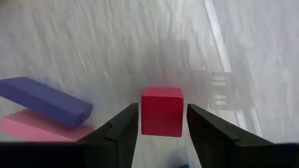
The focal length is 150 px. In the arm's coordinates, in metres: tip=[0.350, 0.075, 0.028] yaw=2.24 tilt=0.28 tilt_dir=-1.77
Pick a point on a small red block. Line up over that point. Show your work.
Small red block: pixel (162, 117)
Spot straight below the gripper: (164, 109)
Gap right in the image: about -0.001 m
Gap up in the image: about -0.004 m
Image right, in the arm's axes = (cos(yaw), sin(yaw)) = (cos(2.24), sin(2.24)) = (-0.620, 0.784)
Image up, in the arm's axes = (-sin(yaw), cos(yaw)) = (-0.784, -0.620)
Move = gap right * image right + gap up * image up = -0.001 * (-0.620, 0.784) + (-0.004) * (-0.784, -0.620) = (0.004, 0.002) m
Goal = tip + move = (0.350, 0.075) + (0.004, 0.002) = (0.354, 0.077) m
Distance to move = sqrt(0.004^2 + 0.002^2) = 0.004 m
Lined up to begin with (within 0.02 m)? 0.004 < 0.02, so yes
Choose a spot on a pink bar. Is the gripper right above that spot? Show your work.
Pink bar: pixel (32, 128)
Spot straight below the gripper: (164, 109)
Gap right in the image: about -0.113 m
Gap up in the image: about -0.024 m
Image right, in the arm's axes = (cos(yaw), sin(yaw)) = (cos(2.24), sin(2.24)) = (-0.620, 0.784)
Image up, in the arm's axes = (-sin(yaw), cos(yaw)) = (-0.784, -0.620)
Move = gap right * image right + gap up * image up = -0.113 * (-0.620, 0.784) + (-0.024) * (-0.784, -0.620) = (0.089, -0.074) m
Goal = tip + move = (0.350, 0.075) + (0.089, -0.074) = (0.439, 0.001) m
Distance to move = sqrt(0.089^2 + (-0.074)^2) = 0.116 m
Lined up (within 0.02 m)? 0.116 >= 0.02, so no
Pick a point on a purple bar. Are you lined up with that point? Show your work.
Purple bar: pixel (44, 100)
Spot straight below the gripper: (164, 109)
Gap right in the image: about -0.099 m
Gap up in the image: about 0.002 m
Image right, in the arm's axes = (cos(yaw), sin(yaw)) = (cos(2.24), sin(2.24)) = (-0.620, 0.784)
Image up, in the arm's axes = (-sin(yaw), cos(yaw)) = (-0.784, -0.620)
Move = gap right * image right + gap up * image up = -0.099 * (-0.620, 0.784) + 0.002 * (-0.784, -0.620) = (0.060, -0.079) m
Goal = tip + move = (0.350, 0.075) + (0.060, -0.079) = (0.410, -0.004) m
Distance to move = sqrt(0.060^2 + (-0.079)^2) = 0.099 m
Lined up (within 0.02 m)? 0.099 >= 0.02, so no
